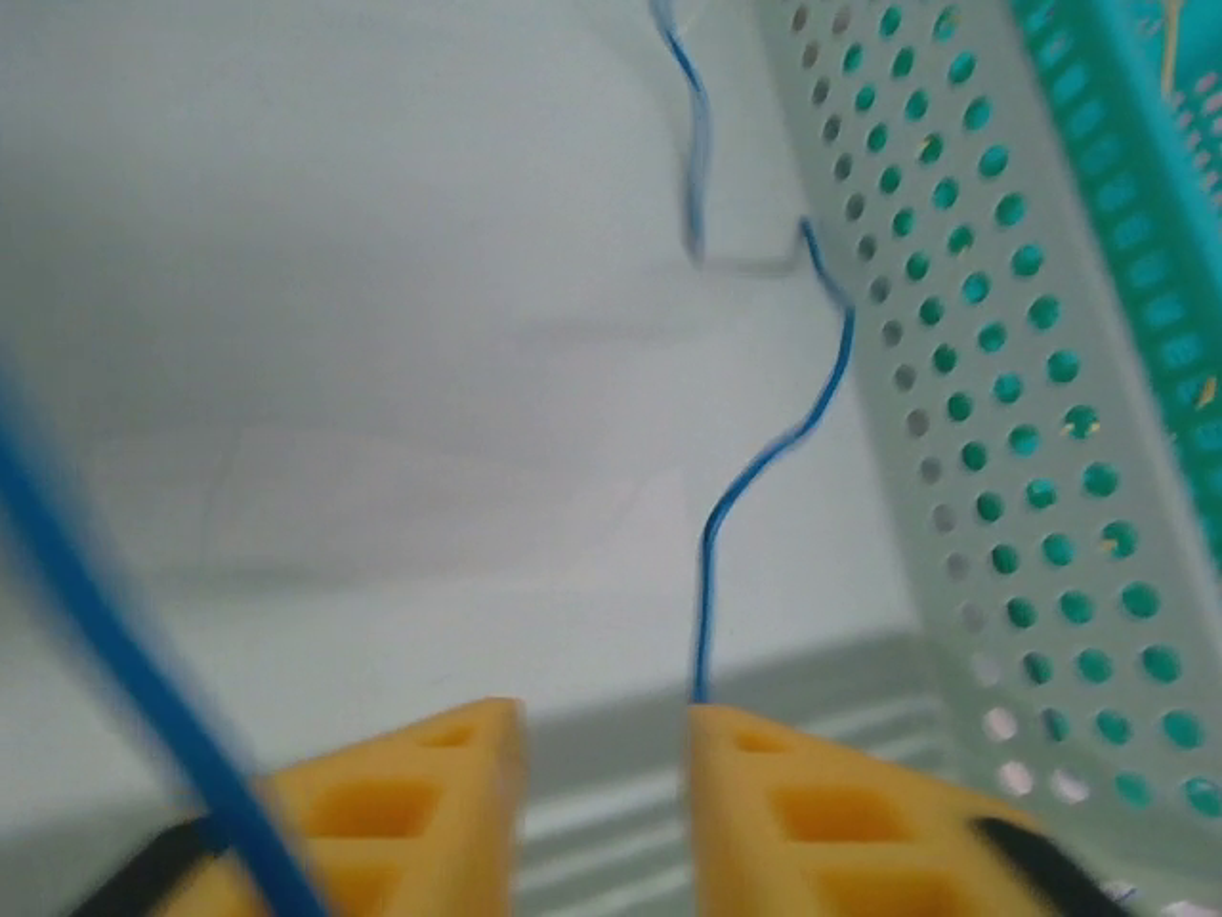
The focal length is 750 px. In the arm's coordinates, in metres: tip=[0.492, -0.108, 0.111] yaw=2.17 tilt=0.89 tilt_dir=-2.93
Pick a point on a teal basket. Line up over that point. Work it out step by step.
Teal basket: at (1142, 151)
Spot straight below the gripper: (440, 736)
Error right in the picture: about 0.123 m
Error up in the picture: about 0.123 m
Picture right, in the arm's axes = (cos(yaw), sin(yaw)) = (cos(2.17), sin(2.17)) = (-0.564, 0.826)
Picture up, in the arm's axes = (-sin(yaw), cos(yaw)) = (-0.826, -0.564)
Move = error right * picture right + error up * picture up = 0.123 * (-0.564, 0.826) + 0.123 * (-0.826, -0.564) = (-0.171, 0.032) m
Goal = tip + move = (0.492, -0.108) + (-0.171, 0.032) = (0.321, -0.076) m
Distance to move = sqrt((-0.171)^2 + 0.032^2) = 0.174 m
Lined up before the move (within 0.02 m)? 0.174 >= 0.02, so no
